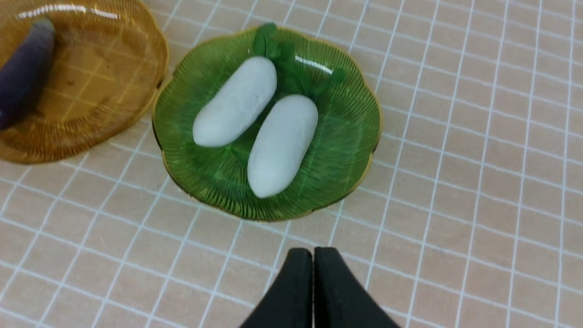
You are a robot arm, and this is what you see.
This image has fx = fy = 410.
Query: Distance from camera: which is greater, the green plate at (355, 118) or the spot at pixel (358, 311)?
Result: green plate at (355, 118)
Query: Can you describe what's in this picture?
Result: A green plate holding two pale, eggplant-like vegetables with green stems sits on a tiled surface, next to a brown dish with a dark purple object, with a dark gripper at the bottom edge.
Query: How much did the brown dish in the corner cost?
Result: Can't tell from the photo.
Query: I want to know how far the spot at pixel (471, 89) is from the camera. I need it in centimeters.
Result: 53.6
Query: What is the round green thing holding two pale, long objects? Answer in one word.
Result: Plate
Query: closer to camera: the spot at pixel (470, 276) or the spot at pixel (359, 63)?
Result: spot at pixel (470, 276)
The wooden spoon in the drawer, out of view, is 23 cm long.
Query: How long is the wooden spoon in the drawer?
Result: The wooden spoon in the drawer is 23 cm long.
